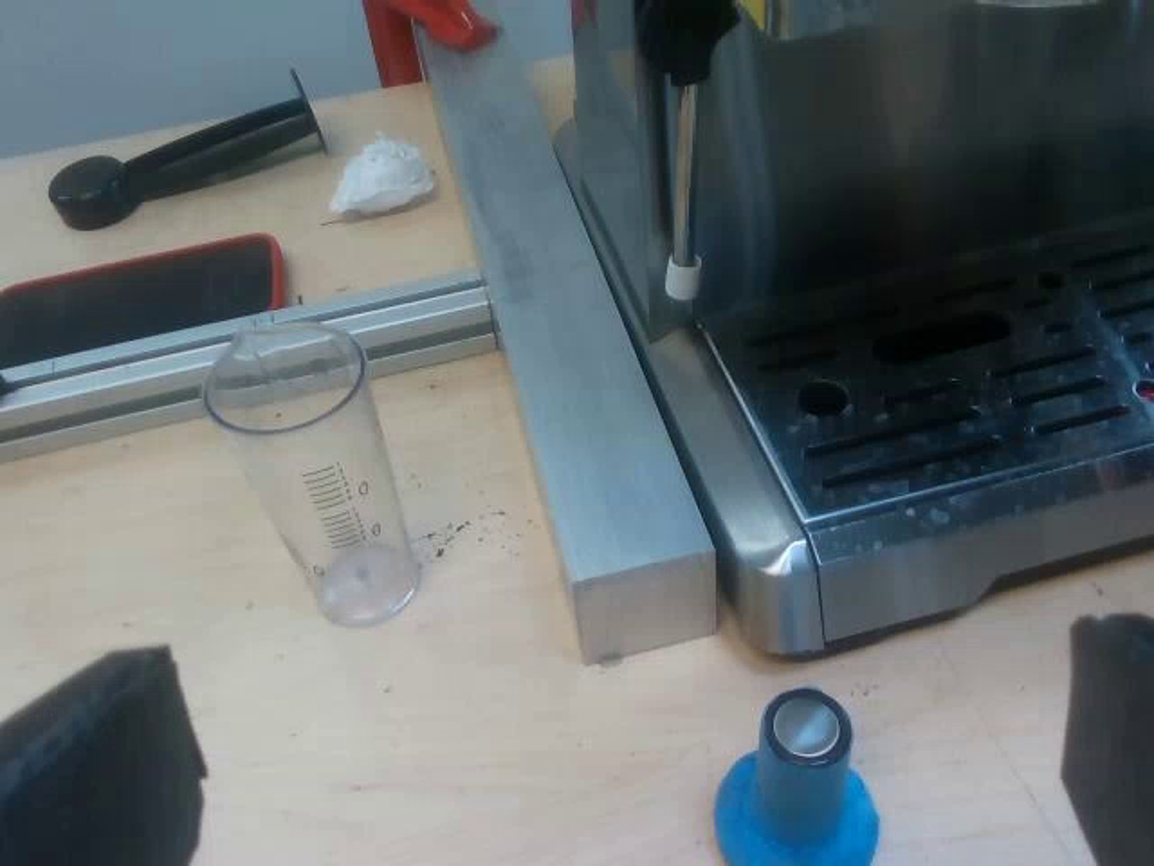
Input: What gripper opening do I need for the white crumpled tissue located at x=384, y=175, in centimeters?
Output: About 5.1 centimeters, judging by the image.
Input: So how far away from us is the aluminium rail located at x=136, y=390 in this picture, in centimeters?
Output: The aluminium rail located at x=136, y=390 sits about 49.8 centimeters away.
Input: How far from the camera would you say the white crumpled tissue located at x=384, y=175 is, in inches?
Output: I'd say 23.8 inches.
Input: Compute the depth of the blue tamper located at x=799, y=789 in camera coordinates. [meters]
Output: The depth is 0.305 meters.
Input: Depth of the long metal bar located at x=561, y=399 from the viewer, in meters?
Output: Roughly 0.426 meters.
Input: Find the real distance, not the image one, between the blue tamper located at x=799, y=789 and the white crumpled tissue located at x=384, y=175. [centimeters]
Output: Straight line: 42.5 centimeters.
